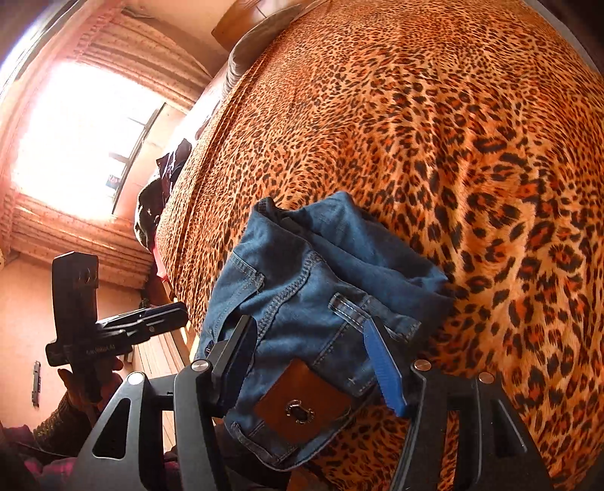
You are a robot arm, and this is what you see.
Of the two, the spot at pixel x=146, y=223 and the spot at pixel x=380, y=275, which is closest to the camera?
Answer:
spot at pixel x=380, y=275
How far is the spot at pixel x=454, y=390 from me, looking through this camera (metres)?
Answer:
0.064
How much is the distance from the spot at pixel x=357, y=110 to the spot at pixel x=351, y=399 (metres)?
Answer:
0.298
